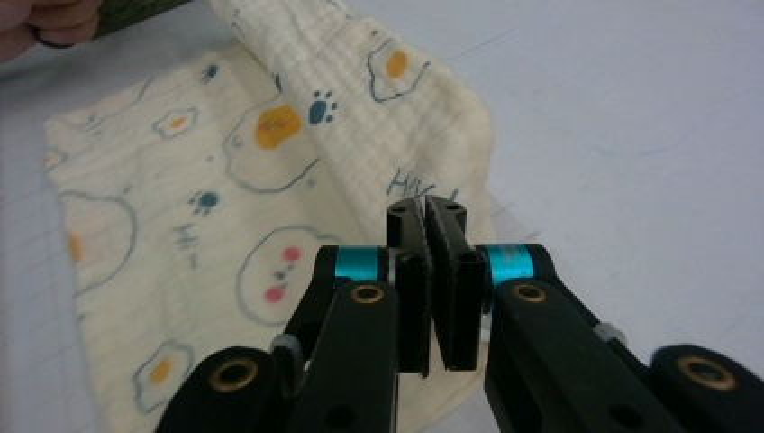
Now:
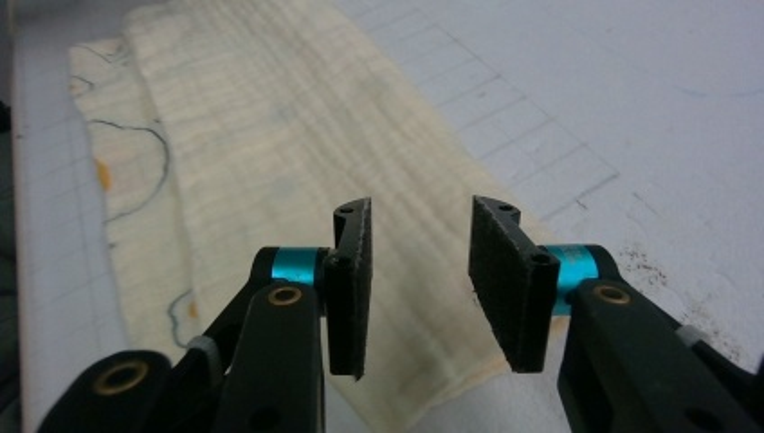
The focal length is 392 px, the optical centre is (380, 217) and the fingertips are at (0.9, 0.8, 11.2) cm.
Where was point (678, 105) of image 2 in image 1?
[593, 164]
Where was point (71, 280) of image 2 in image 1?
[42, 352]
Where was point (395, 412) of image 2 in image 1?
out of view
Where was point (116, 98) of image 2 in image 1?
[87, 169]
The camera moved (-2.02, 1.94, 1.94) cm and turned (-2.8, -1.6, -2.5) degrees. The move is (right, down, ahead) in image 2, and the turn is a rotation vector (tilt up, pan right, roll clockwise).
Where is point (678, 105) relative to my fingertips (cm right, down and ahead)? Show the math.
Same point in image 1: (593, 164)
Lens distortion: small
Without the rotation = (593, 164) rotated by (2.8, 1.6, 2.5) degrees = (612, 153)
Shift in x = 612 - 678 = -66 px
Pixels from centre = 612 - 380 = 232 px
Depth = (focal length · move right - pixels from centre · move ahead) / shift = (392 · (-2.02) - 232 · 1.94) / (-66) = (-791.84 - 450.08) / (-66) = -1241.92 / (-66) = 18.8 cm
Right of the camera = (x - centre x) · depth / focal length = (678 - 380) · 18.8 / 392 = 14.3 cm
Down from the camera = (y - centre y) · depth / focal length = (105 - 217) · 18.8 / 392 = -5.4 cm
From the fingertips = (right, down, depth) - fingertips = (14.3, -5.4, 18.8) - (0.9, 0.8, 11.2) = (13.4, -6.2, 7.6) cm
Would the fingertips close on that exact spot? no
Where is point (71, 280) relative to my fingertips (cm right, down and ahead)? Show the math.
Same point in image 1: (42, 352)
Lens distortion: small
Without the rotation = (42, 352) rotated by (2.8, 1.6, 2.5) degrees = (60, 314)
Shift in y = 314 - 280 = 34 px
Pixels from centre = 314 - 217 = 97 px
Depth = (focal length · move down - pixels from centre · move ahead) / shift = (392 · 1.94 - 97 · 1.94) / 34 = (760.48 - 188.18) / 34 = 572.3 / 34 = 16.8 cm
Right of the camera ≈ -13.4 cm
Down from the camera ≈ 2.7 cm
From the fingertips = (right, down, depth) - fingertips = (-13.4, 2.7, 16.8) - (0.9, 0.8, 11.2) = (-14.3, 1.9, 5.6) cm
Would the fingertips close on that exact spot? no
